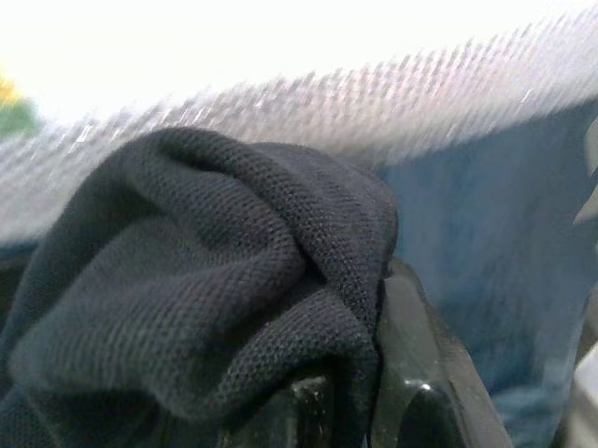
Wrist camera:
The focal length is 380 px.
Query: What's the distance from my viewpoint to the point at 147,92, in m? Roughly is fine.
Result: In this image, the depth of the point at 147,92 is roughly 0.20 m.
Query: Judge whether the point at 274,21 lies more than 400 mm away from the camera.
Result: no
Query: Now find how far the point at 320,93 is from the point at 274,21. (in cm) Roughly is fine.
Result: Between the point at 274,21 and the point at 320,93, the distance is 5 cm.
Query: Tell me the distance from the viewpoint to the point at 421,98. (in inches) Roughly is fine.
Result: Measured from the camera, the point at 421,98 is 10 in away.
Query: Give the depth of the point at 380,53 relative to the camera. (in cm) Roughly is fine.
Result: Looking through the camera, the point at 380,53 is about 22 cm away.
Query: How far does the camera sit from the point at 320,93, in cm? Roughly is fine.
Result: The point at 320,93 lies at roughly 23 cm from the camera.
